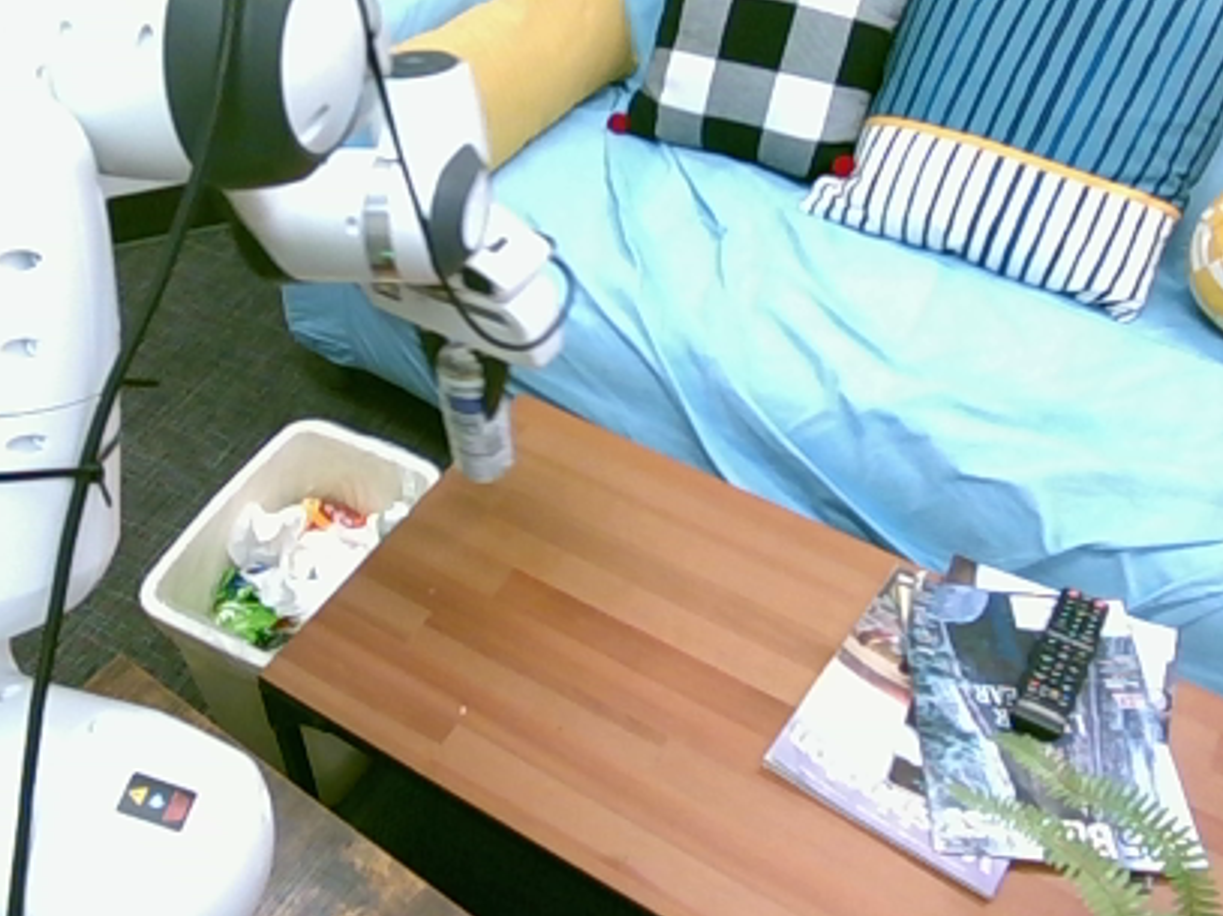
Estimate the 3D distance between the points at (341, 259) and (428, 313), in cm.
20.3
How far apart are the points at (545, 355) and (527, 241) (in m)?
0.095
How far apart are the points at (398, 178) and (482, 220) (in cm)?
6.9
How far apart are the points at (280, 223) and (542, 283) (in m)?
0.234
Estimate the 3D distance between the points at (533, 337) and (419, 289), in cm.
12.4
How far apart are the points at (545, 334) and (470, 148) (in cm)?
18.1
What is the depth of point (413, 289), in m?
1.034
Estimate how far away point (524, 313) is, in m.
0.952
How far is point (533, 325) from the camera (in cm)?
96.2
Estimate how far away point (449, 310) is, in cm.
102.0
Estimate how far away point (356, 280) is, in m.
0.869
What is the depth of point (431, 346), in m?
1.086
